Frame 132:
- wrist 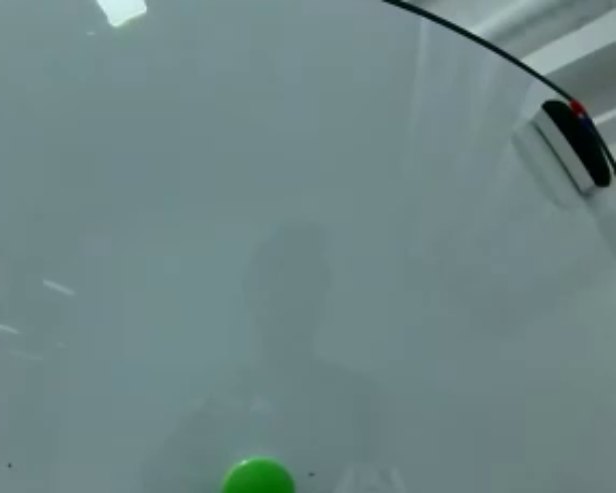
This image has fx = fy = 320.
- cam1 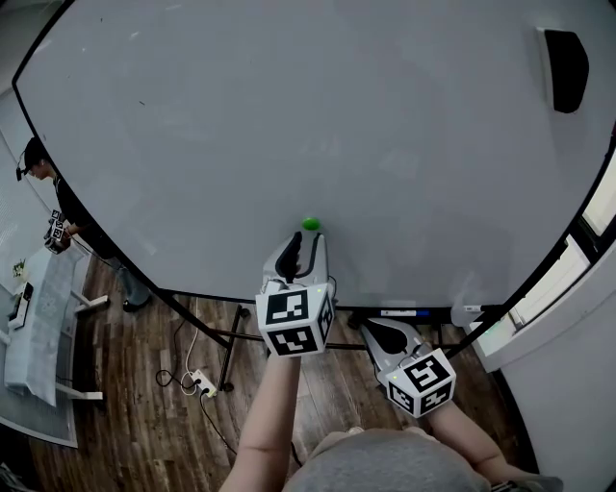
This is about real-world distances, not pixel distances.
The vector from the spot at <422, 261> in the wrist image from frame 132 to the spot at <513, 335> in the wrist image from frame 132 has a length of 78 millimeters.
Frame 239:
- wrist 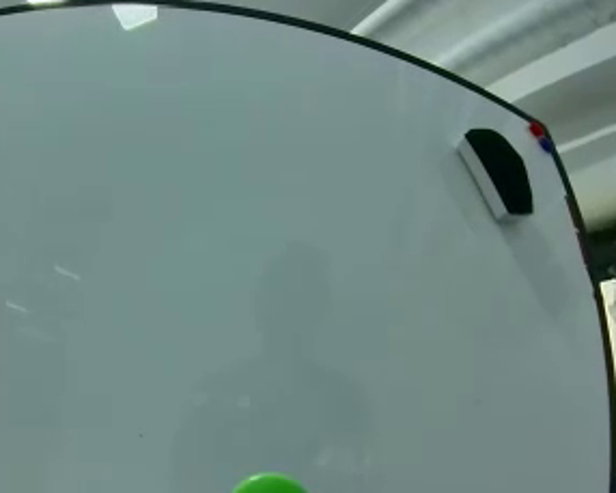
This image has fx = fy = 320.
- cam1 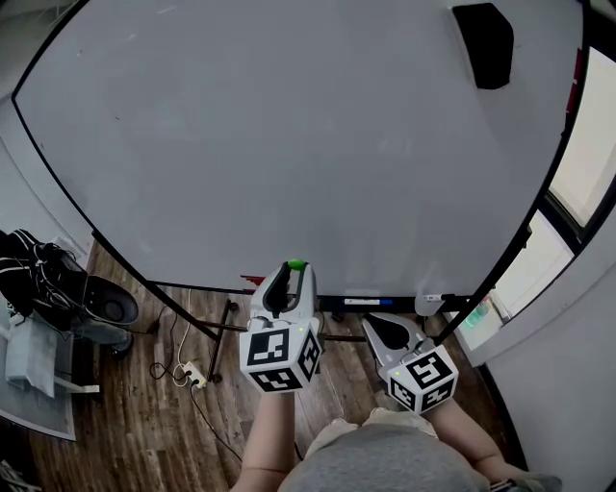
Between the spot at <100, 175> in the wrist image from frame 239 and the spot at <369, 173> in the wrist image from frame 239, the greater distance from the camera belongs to the spot at <369, 173> in the wrist image from frame 239.
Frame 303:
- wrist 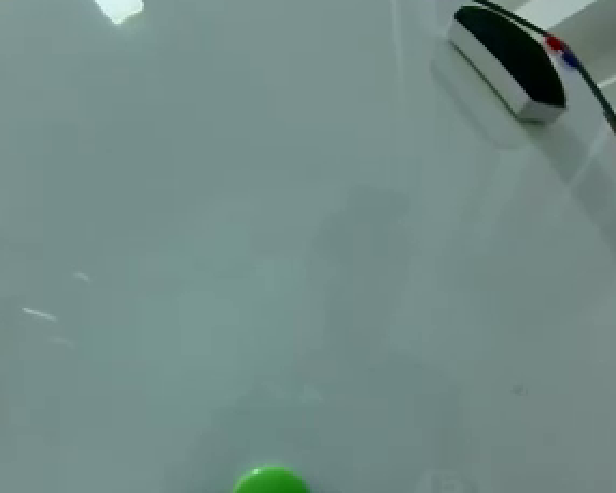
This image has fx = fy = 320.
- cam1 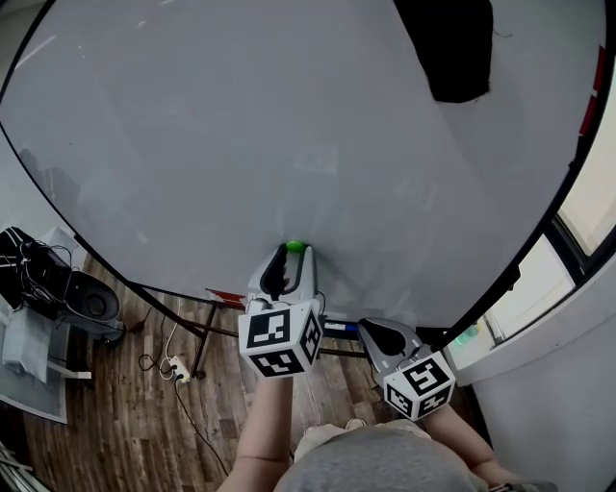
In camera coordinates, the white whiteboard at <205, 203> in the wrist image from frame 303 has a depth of 144 millimeters.
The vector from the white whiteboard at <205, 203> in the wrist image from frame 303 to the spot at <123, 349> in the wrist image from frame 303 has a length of 73 millimeters.
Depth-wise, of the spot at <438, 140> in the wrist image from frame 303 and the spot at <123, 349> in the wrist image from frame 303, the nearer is the spot at <123, 349> in the wrist image from frame 303.
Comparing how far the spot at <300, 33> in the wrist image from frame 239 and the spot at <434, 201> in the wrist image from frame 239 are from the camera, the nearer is the spot at <434, 201> in the wrist image from frame 239.
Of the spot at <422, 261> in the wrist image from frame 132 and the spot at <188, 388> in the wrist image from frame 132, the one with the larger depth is the spot at <422, 261> in the wrist image from frame 132.
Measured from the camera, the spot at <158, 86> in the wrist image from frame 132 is 196 millimeters away.
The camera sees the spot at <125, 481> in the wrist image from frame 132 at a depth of 89 millimeters.
